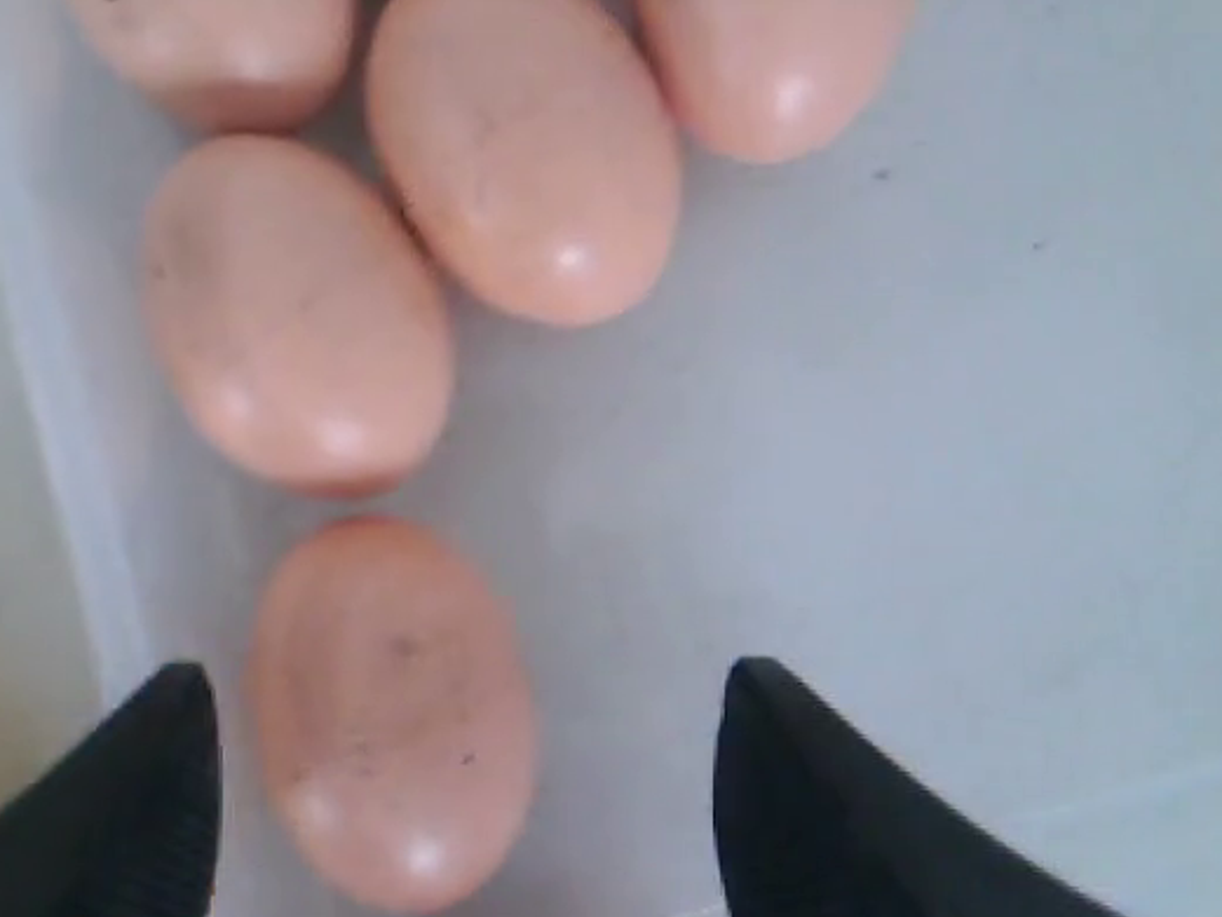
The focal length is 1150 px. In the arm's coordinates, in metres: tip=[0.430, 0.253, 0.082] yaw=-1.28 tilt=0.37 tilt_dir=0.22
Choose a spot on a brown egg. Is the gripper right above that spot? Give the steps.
Brown egg: at (388, 676)
Spot straight below the gripper: (457, 664)
Error right in the picture ≈ -0.010 m
Error up in the picture ≈ -0.001 m
Picture right, in the arm's axes = (cos(yaw), sin(yaw)) = (cos(-1.28), sin(-1.28)) = (0.287, -0.958)
Picture up, in the arm's axes = (-sin(yaw), cos(yaw)) = (0.958, 0.287)
Move = error right × picture right + error up × picture up = -0.010 × (0.287, -0.958) + (-0.001) × (0.958, 0.287) = (-0.004, 0.009) m
Target = tip + move = (0.430, 0.253) + (-0.004, 0.009) = (0.426, 0.262) m
Distance to move = √((-0.004)² + 0.009²) = 0.010 m
Lined up (within 0.02 m)? 0.010 < 0.02, so yes
